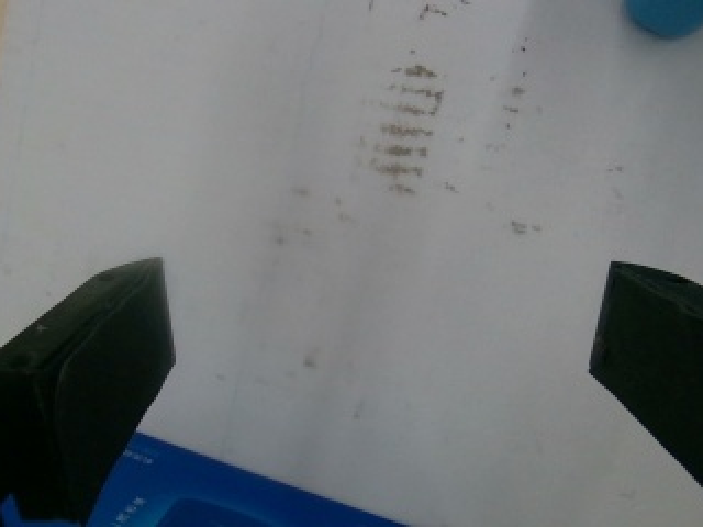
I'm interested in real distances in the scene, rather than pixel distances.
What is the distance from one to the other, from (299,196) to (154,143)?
9.7 centimetres

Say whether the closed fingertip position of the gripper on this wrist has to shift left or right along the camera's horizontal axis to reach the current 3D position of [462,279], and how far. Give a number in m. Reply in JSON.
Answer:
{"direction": "right", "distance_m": 0.058}

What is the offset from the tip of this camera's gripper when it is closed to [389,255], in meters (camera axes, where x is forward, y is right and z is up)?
(0.165, 0.017, 0.012)

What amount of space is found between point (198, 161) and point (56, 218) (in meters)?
0.105

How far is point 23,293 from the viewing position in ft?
1.008

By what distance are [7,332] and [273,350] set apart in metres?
0.185

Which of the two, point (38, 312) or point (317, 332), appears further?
point (38, 312)

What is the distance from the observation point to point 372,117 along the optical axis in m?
0.274

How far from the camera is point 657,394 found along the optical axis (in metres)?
0.080

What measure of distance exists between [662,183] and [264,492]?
28.5 cm

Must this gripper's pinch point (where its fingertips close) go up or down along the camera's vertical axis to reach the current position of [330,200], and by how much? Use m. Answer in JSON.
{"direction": "up", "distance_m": 0.044}

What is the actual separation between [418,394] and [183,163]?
19.9cm

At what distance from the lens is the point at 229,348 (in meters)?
0.293

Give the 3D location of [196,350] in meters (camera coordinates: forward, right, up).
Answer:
(0.296, -0.098, -0.055)

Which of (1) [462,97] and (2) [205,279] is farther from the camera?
(2) [205,279]

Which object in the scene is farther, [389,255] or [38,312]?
[38,312]

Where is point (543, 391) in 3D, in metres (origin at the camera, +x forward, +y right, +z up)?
(0.274, 0.109, -0.073)

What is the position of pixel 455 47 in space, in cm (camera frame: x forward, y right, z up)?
(26.7, 5.8, 12.0)

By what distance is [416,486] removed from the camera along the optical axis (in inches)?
11.27

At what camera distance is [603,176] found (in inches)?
10.37

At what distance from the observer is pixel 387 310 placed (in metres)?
0.281

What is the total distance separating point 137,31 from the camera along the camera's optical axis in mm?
286

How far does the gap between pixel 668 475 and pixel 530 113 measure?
0.709 ft

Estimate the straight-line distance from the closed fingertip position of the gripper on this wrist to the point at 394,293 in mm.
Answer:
167

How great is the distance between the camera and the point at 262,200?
0.934ft
